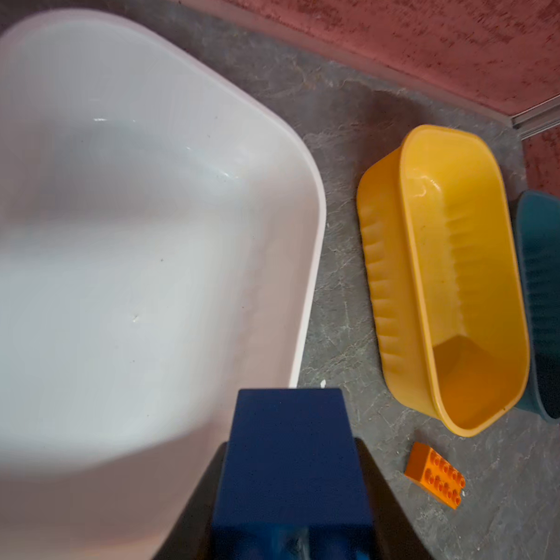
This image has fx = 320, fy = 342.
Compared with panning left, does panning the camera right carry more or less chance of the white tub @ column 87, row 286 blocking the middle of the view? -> less
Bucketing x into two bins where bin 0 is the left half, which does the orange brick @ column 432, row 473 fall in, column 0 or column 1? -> column 1
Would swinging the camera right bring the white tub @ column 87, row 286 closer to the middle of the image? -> no
